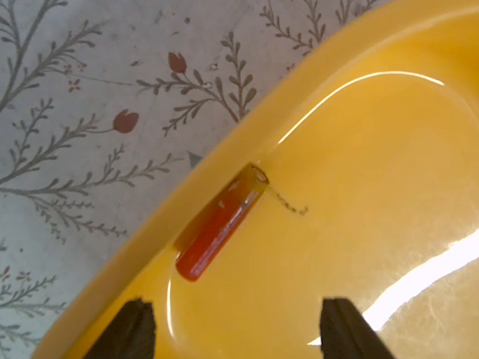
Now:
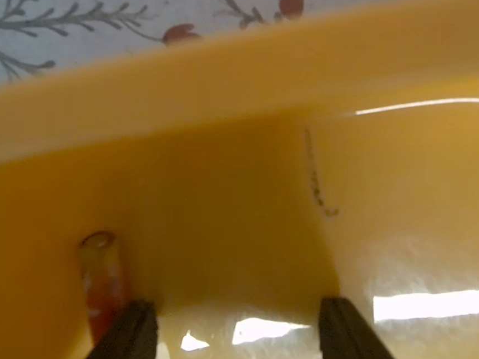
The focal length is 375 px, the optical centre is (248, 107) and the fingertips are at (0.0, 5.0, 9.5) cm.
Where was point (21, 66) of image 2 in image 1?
[39, 192]
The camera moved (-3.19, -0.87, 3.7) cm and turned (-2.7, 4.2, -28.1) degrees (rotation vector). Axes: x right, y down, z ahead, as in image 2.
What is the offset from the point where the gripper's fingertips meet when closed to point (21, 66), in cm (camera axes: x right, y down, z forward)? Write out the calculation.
Match in image 1: (39, 192)
Lens distortion: small, but non-square pixels can throw off triangulation
Depth ≈ 9.5 cm
Right of the camera = (x - centre x) * depth / focal length = (21 - 248) * 9.5 / 375 = -5.8 cm
Down from the camera = (y - centre y) * depth / focal length = (66 - 107) * 9.5 / 375 = -1.0 cm
Offset = (right, down, depth) - fingertips = (-5.8, -1.0, 9.5) - (0.0, 5.0, 9.5) = (-5.8, -6.0, 0.0) cm
Between the fingers? no
